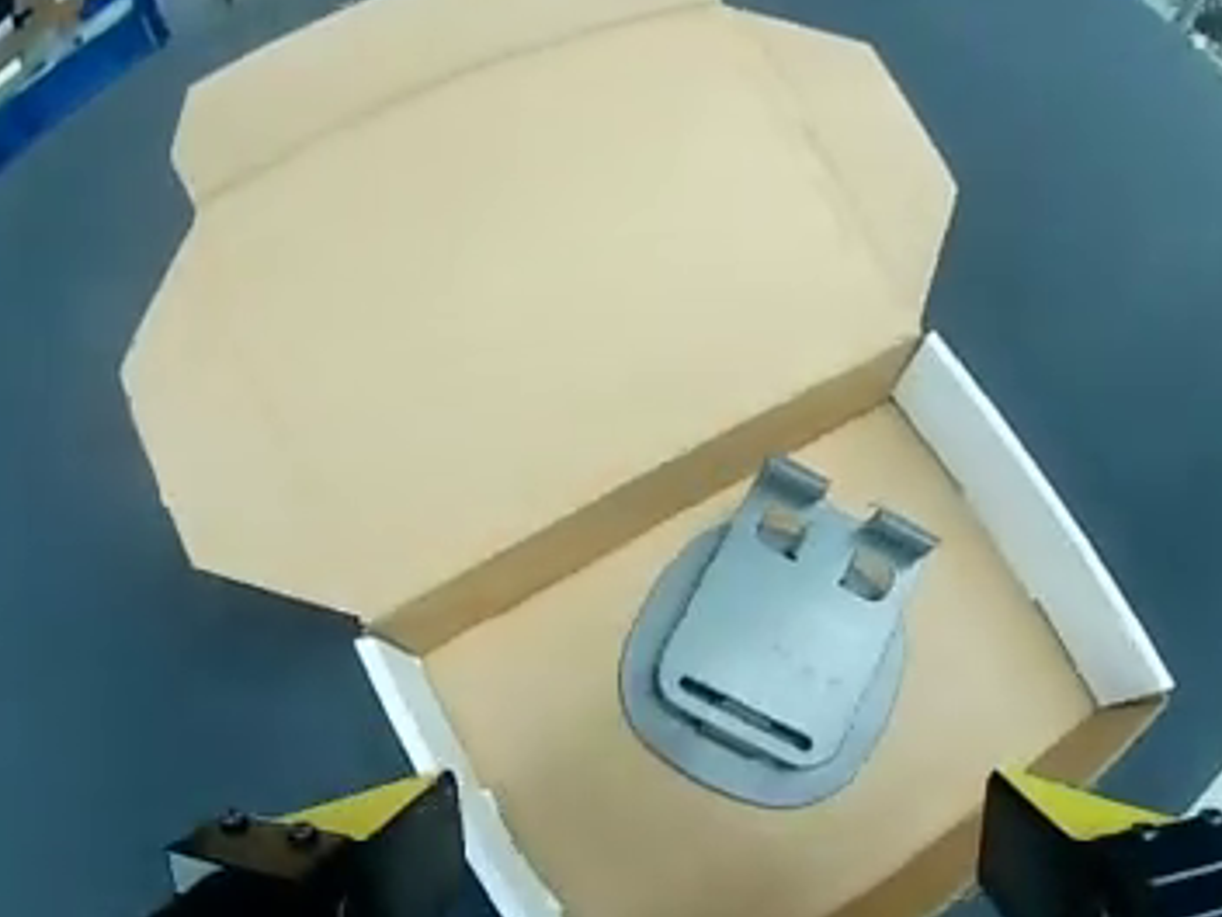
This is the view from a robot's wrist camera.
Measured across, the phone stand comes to 8.7 cm.
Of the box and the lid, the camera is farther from the box.
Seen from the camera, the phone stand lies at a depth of 22.0 cm.
